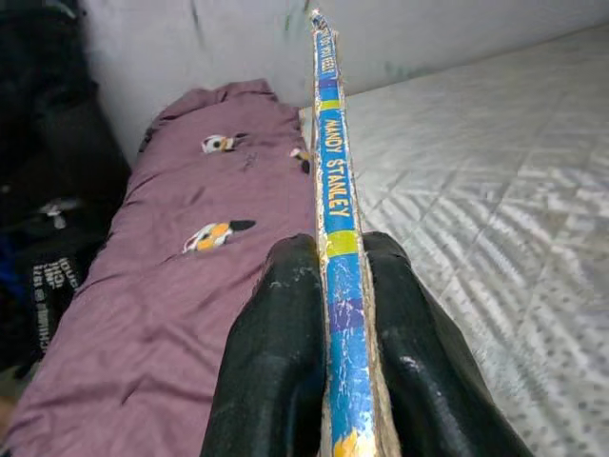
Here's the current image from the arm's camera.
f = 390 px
Which one is more in the foreground, the thin book at (335, 190) or the point at (121, 321)?
Answer:
thin book at (335, 190)
Which one is more in the foreground, the point at (422, 167) or the point at (61, 176)?
Answer:
point at (422, 167)
Which one is more in the foreground, the point at (342, 269) or the point at (211, 144)?
Answer:
point at (342, 269)
Which one is more in the foreground, the point at (179, 321) or the point at (288, 112)?
Answer:
point at (179, 321)
How far off is the thin book at (335, 190) from the point at (422, 167)? I need it in cm. Number only.
Answer:
70.9
